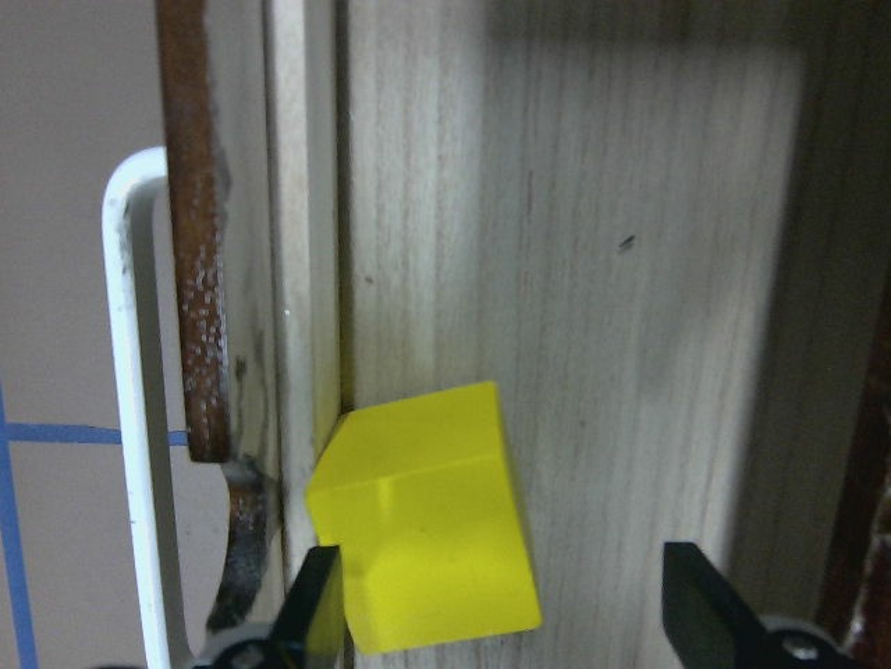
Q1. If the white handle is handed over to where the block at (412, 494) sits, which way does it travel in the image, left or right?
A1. Right

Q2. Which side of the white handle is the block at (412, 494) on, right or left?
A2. Right

